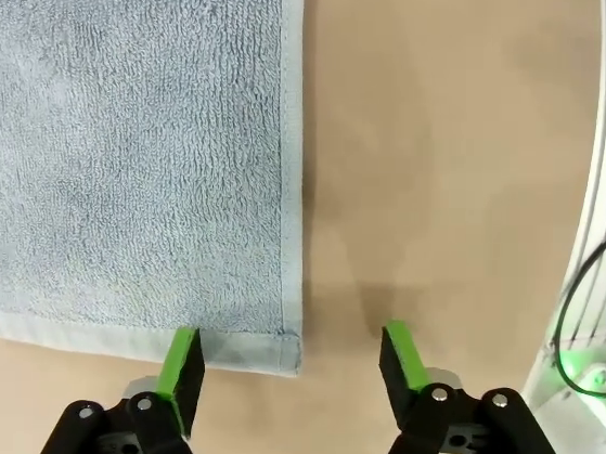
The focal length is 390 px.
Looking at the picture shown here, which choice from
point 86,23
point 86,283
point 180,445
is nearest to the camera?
point 180,445

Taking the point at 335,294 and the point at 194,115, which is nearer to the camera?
the point at 194,115

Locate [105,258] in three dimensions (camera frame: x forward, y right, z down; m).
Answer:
(0.141, -0.077, 0.012)

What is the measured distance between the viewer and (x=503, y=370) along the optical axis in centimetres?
16.5

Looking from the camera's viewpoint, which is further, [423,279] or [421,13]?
[423,279]

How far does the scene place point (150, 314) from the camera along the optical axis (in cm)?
15.0

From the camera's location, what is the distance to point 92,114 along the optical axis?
0.122 m

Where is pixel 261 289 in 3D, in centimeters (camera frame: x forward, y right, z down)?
(14.6, -1.5, 2.4)

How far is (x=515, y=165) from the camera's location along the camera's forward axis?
13.1 centimetres

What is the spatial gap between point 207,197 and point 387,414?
13.0 centimetres

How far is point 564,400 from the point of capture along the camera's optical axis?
0.329 m

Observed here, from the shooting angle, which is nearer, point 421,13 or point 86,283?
point 421,13

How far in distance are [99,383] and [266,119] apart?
147 millimetres

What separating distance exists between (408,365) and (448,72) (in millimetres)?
97

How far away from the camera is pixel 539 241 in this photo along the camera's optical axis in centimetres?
14.2

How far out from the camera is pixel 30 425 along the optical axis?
181mm

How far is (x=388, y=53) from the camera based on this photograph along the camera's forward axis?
118 millimetres

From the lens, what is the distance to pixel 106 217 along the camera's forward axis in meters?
0.135

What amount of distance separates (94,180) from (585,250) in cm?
38.1

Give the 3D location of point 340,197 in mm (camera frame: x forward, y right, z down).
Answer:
(134, 13, -10)

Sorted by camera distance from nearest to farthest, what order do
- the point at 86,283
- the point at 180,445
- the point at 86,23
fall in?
the point at 180,445 < the point at 86,23 < the point at 86,283

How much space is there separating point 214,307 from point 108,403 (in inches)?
3.51
